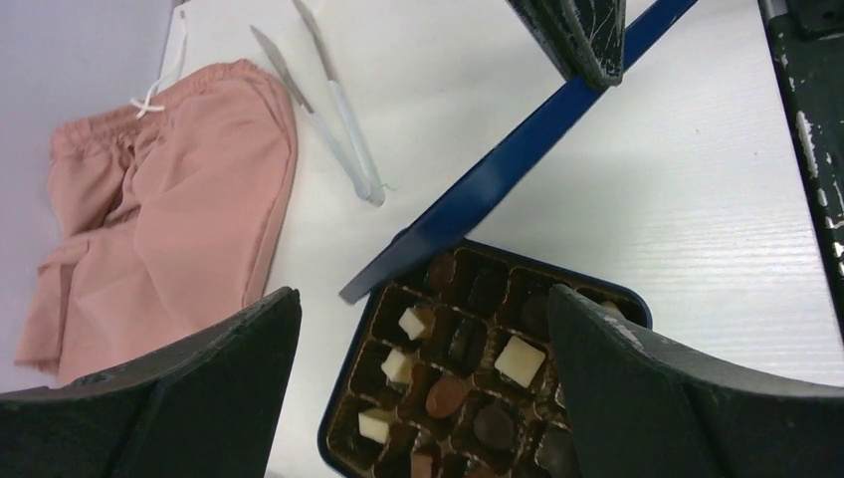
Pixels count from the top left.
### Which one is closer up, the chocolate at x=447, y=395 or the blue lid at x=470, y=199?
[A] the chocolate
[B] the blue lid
[B]

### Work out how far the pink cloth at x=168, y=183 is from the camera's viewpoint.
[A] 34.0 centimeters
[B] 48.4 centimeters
[B]

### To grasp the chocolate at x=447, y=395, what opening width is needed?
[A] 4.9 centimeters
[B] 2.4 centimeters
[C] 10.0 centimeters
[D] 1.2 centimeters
[B]

